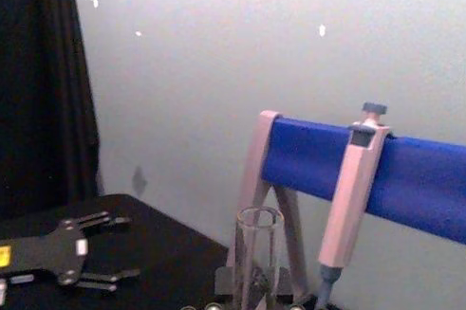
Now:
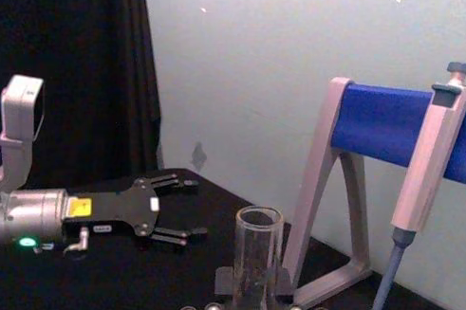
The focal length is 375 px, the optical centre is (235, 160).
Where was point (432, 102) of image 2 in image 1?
[350, 142]
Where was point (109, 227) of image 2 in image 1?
[31, 277]
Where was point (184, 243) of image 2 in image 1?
[113, 288]
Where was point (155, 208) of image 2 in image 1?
[82, 251]
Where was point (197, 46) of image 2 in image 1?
[133, 70]
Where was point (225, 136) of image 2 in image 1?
[164, 161]
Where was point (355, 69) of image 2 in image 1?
[283, 100]
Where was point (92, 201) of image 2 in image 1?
[11, 249]
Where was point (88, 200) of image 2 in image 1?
[6, 248]
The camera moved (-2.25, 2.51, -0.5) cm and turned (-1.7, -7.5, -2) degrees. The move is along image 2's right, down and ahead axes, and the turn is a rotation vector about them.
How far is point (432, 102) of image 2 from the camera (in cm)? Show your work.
In image 1: (350, 142)
Lens distortion: small
Corrected for the turn = (350, 142) rotated by (1.7, 7.5, 2) degrees = (407, 135)
Parallax in y = 135 - 102 = 33 px
Pixels from centre = 135 - 160 = -25 px
Depth = (focal length * move down - pixels from centre * move ahead) / parallax = (375 * 2.51 - (-25) * (-0.5)) / 33 = (941.25 - 12.5) / 33 = 928.75 / 33 = 28.1 cm
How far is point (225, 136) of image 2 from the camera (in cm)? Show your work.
In image 1: (164, 161)
Lens distortion: small
Corrected for the turn = (164, 161) rotated by (1.7, 7.5, 2) degrees = (214, 148)
Parallax in y = 148 - 136 = 12 px
Pixels from centre = 148 - 160 = -12 px
Depth = (focal length * move down - pixels from centre * move ahead) / parallax = (375 * 2.51 - (-12) * (-0.5)) / 12 = (941.25 - 6) / 12 = 935.25 / 12 = 77.9 cm
